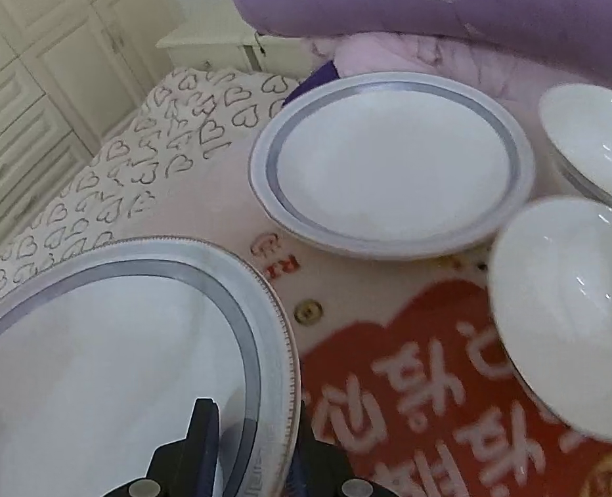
further back: the point at (535,476) or the point at (332,159): the point at (332,159)
farthest of the point at (177,404) and the point at (467,408): the point at (467,408)
the point at (367,467) depth: 6.4 inches
the point at (433,37) camera range: 19.0 inches
